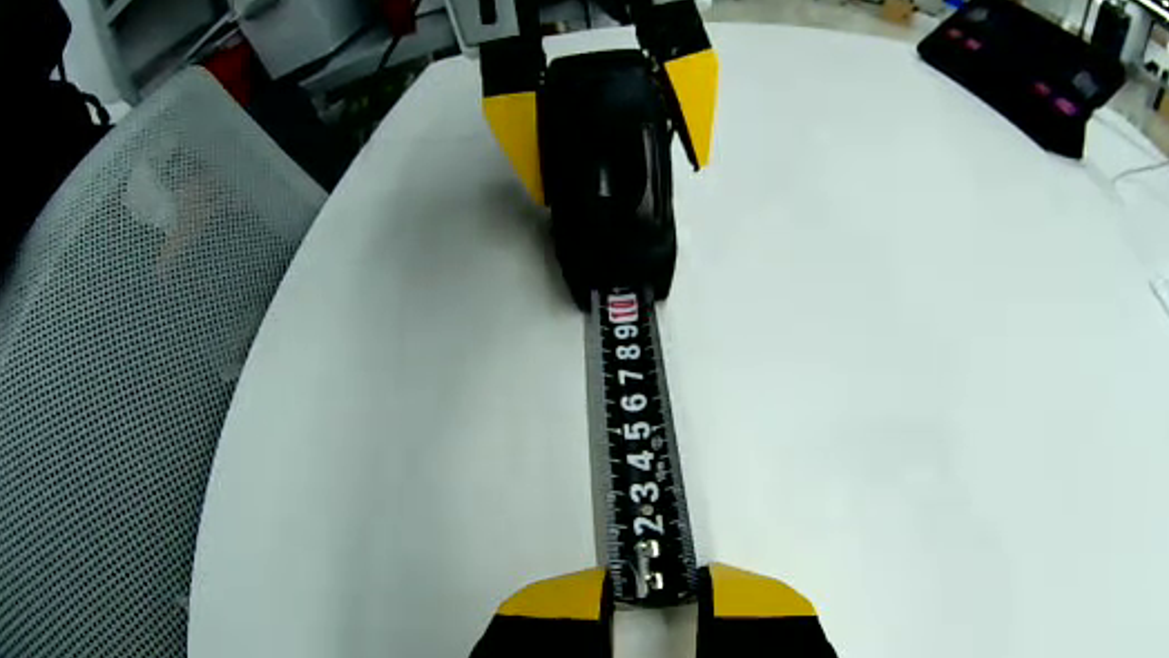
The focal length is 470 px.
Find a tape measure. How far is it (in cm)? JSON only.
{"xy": [634, 449], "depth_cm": 13.9}
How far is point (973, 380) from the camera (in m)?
0.155
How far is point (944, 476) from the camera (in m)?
0.134
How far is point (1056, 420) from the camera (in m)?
0.139
